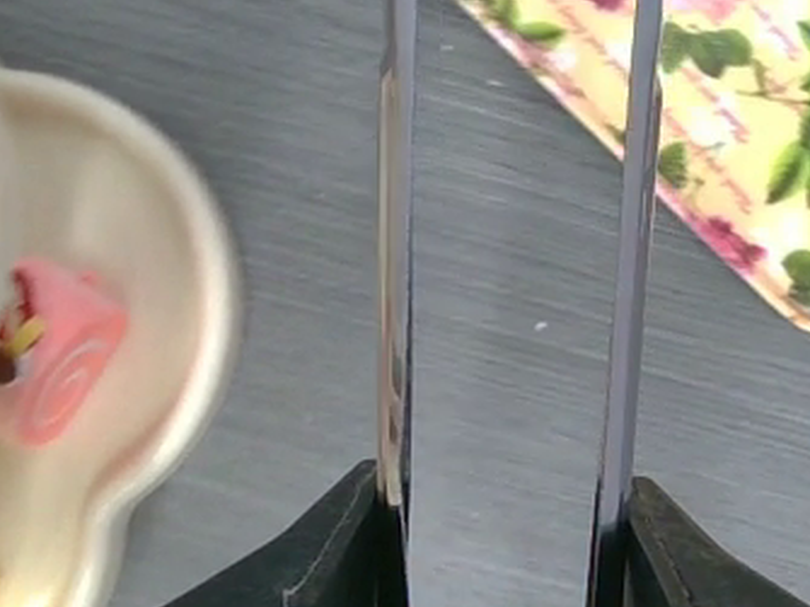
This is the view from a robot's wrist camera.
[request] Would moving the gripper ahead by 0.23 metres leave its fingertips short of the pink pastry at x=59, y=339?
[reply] no
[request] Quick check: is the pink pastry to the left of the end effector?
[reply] yes
